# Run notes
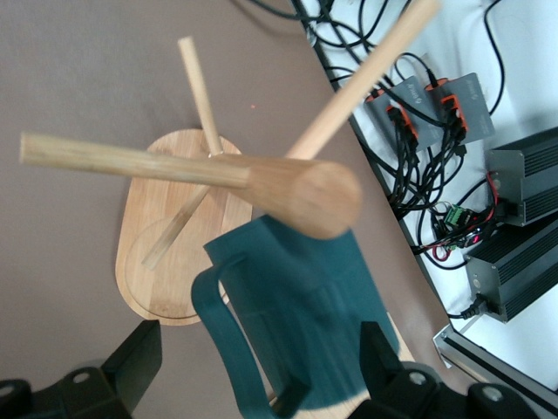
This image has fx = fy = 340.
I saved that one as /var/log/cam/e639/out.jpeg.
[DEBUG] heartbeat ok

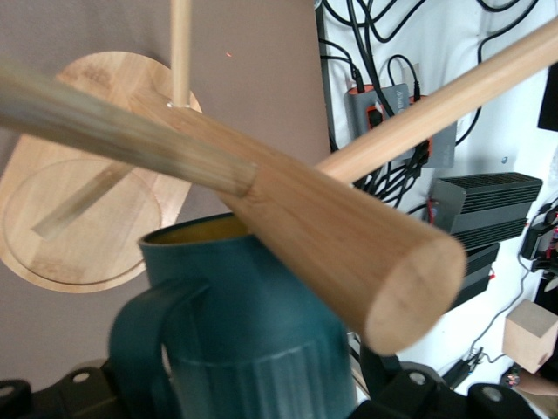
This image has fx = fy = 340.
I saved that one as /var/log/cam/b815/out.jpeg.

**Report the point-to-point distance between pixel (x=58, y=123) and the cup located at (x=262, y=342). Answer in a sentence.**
Going straight from pixel (x=58, y=123) to the cup located at (x=262, y=342) covers 77 mm.

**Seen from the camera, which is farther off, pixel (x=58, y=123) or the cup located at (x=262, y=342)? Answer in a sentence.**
Checking pixel (x=58, y=123) against the cup located at (x=262, y=342), the farther from the camera turns out to be the cup located at (x=262, y=342).

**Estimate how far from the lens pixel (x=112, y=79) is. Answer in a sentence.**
The camera is separated from pixel (x=112, y=79) by 260 mm.

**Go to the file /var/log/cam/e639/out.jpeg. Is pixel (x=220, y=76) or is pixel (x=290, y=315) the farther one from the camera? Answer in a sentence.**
Between pixel (x=220, y=76) and pixel (x=290, y=315), the object deeper in the scene is pixel (x=220, y=76).

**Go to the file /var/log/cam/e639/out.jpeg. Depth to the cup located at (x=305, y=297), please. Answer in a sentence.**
The cup located at (x=305, y=297) is at a depth of 154 mm.

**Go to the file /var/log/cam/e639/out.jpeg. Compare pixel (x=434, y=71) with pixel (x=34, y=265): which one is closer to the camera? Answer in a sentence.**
Of pixel (x=434, y=71) and pixel (x=34, y=265), the shallower in depth is pixel (x=34, y=265).

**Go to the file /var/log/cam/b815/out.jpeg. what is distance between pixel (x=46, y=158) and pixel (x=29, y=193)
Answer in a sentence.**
As the crow flies, pixel (x=46, y=158) to pixel (x=29, y=193) is 32 mm.

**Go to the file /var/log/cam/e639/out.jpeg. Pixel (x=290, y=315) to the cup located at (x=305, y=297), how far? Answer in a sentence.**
As the crow flies, pixel (x=290, y=315) to the cup located at (x=305, y=297) is 12 mm.

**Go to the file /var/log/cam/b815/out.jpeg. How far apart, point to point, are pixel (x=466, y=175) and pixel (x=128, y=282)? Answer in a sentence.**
Pixel (x=128, y=282) lies at a distance from pixel (x=466, y=175) of about 558 mm.

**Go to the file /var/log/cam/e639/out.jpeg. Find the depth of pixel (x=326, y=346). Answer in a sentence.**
The depth of pixel (x=326, y=346) is 156 mm.

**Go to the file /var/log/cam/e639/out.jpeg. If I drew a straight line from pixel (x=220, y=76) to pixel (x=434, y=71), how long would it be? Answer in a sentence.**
The vector from pixel (x=220, y=76) to pixel (x=434, y=71) has a length of 305 mm.

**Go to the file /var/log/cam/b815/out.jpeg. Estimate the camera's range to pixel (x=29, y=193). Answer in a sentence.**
Seen from the camera, pixel (x=29, y=193) lies at a depth of 263 mm.

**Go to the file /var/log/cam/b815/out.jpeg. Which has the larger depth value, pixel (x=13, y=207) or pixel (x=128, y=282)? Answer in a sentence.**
Of pixel (x=13, y=207) and pixel (x=128, y=282), the more distant from the viewpoint is pixel (x=128, y=282).

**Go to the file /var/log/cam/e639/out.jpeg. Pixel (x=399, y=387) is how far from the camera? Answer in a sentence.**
By my estimate, pixel (x=399, y=387) is 101 mm from the camera.

